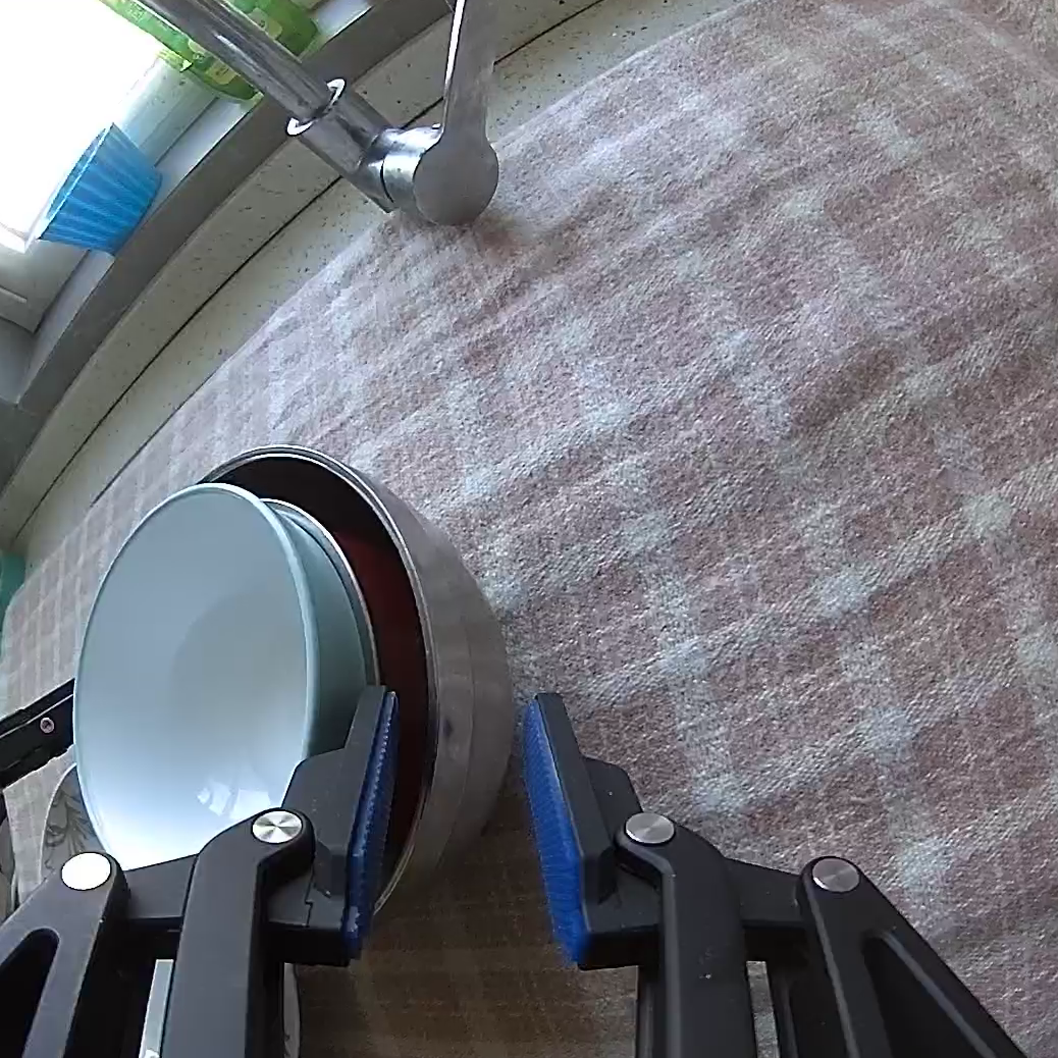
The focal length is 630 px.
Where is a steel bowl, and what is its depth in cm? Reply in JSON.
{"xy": [439, 642], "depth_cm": 12.7}
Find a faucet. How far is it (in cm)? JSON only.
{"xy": [439, 173], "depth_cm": 22.1}
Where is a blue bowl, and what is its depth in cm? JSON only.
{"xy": [111, 187], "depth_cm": 36.8}
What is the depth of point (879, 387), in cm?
14.4
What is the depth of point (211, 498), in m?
0.15
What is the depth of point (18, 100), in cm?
35.2
